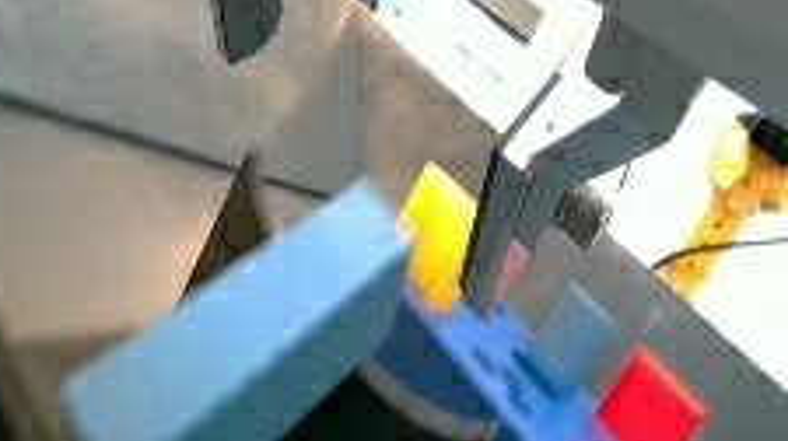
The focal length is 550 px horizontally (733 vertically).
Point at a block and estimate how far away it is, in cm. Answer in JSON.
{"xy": [169, 418], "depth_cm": 12.3}
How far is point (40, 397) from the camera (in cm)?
16.4
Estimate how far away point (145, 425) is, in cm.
12.2
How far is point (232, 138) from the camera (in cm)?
44.8
